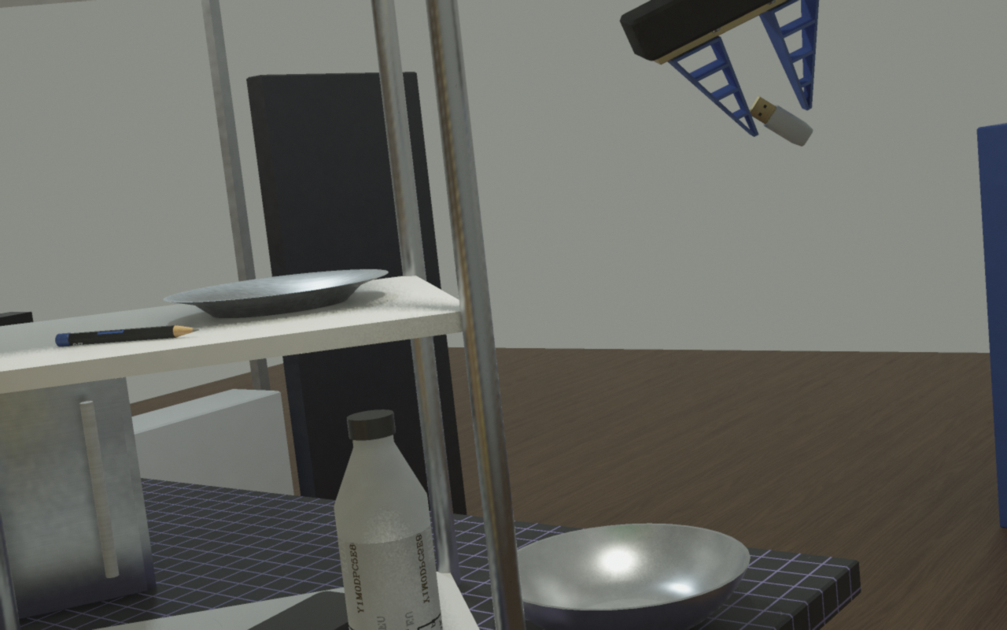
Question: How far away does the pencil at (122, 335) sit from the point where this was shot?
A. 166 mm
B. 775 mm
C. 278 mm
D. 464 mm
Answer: B.

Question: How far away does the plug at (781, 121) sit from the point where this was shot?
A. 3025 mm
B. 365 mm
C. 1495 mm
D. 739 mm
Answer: D.

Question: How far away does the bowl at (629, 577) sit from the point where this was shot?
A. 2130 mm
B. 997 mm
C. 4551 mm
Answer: B.

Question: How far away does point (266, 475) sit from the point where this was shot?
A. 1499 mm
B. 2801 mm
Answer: B.

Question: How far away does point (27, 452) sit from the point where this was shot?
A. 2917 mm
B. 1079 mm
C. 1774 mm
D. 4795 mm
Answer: B.

